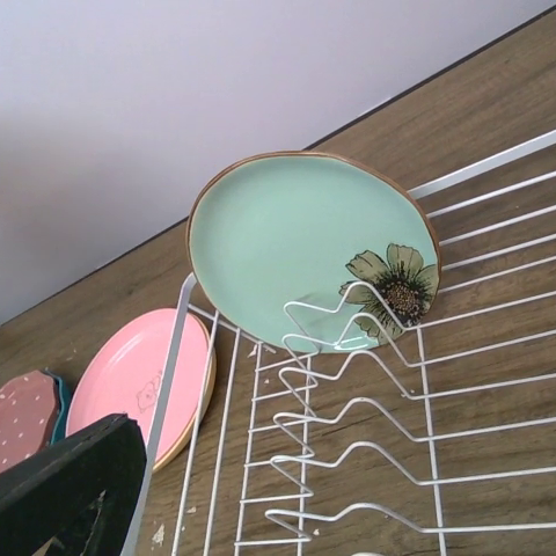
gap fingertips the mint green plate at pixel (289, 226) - 26.3 cm
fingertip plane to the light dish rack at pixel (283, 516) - 18.3 cm
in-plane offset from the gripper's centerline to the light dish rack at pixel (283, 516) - left by 5.5 cm; down by 26.8 cm
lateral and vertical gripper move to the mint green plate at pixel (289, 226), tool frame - left by 4.7 cm; down by 3.9 cm
